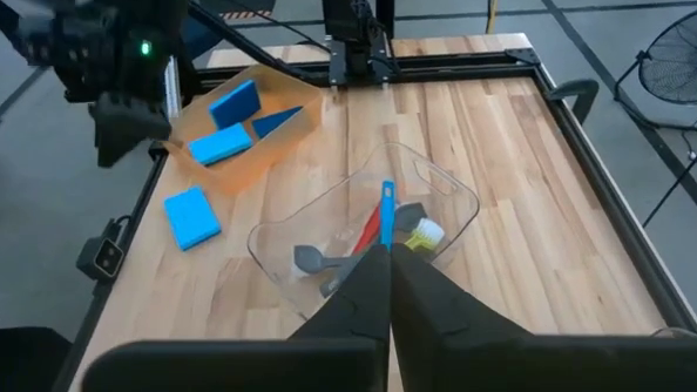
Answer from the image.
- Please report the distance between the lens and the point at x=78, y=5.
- 30.8 centimeters.
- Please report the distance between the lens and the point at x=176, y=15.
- 34.7 centimeters.
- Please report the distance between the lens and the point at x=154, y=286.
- 53.3 centimeters.
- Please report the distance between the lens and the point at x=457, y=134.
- 69.3 centimeters.
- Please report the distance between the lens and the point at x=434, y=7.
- 283.9 centimeters.
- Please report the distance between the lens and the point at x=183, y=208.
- 60.2 centimeters.
